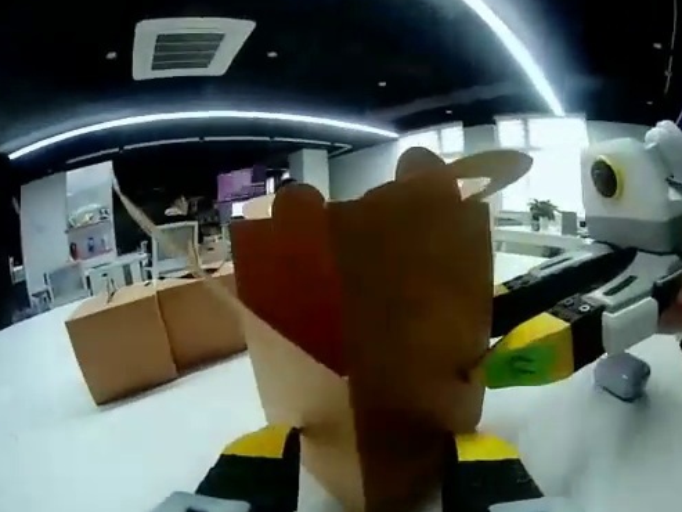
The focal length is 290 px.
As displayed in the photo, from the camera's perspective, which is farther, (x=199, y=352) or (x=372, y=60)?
(x=372, y=60)

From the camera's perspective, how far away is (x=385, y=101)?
12.798 ft

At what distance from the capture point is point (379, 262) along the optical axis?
74 mm

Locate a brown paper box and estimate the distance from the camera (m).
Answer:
(383, 317), 0.075 m

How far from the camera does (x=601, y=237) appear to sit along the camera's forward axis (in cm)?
13.2

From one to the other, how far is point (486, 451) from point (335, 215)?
90 millimetres

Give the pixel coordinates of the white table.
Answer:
(65, 469)

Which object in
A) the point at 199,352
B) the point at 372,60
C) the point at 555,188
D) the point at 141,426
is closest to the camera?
the point at 141,426

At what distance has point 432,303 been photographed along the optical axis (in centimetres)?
8.5

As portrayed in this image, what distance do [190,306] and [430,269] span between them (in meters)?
0.24

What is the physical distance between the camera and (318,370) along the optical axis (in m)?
0.08

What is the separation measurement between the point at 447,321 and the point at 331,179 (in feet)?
22.00

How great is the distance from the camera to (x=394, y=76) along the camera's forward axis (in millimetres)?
3140

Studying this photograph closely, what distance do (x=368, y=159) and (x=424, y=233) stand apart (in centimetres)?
616.2

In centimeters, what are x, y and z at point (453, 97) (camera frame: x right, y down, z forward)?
(153.7, -235.6, 357.2)

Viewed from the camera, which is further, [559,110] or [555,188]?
[555,188]

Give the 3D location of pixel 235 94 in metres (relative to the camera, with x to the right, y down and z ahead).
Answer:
(-1.323, -2.046, 3.089)

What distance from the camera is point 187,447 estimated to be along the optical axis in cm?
13.9

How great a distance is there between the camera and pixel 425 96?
366.6cm
